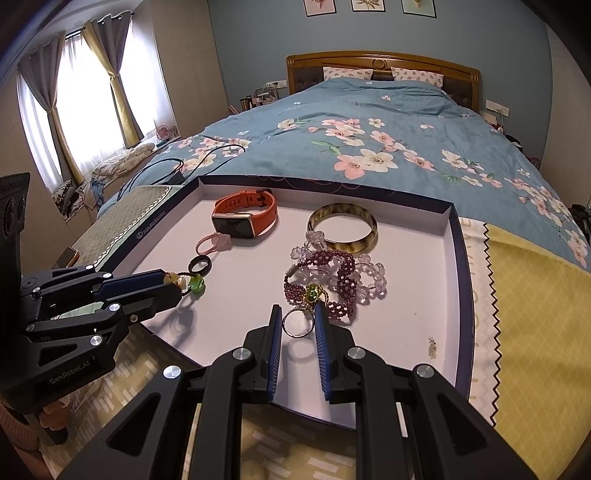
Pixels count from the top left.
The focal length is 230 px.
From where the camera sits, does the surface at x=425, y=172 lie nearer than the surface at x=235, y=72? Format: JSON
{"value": true}

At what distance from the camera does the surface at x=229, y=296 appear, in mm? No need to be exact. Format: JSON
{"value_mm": 166}

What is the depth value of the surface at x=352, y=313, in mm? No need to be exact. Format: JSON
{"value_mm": 145}

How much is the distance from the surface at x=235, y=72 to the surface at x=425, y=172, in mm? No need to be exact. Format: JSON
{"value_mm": 2711}

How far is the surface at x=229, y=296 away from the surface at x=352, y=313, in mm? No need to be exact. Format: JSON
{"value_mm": 91}

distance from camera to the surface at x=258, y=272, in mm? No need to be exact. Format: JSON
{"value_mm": 180}

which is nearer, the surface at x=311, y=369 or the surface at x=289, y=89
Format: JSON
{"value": "surface at x=311, y=369"}

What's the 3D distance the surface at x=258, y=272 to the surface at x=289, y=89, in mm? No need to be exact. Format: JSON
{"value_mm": 2363}

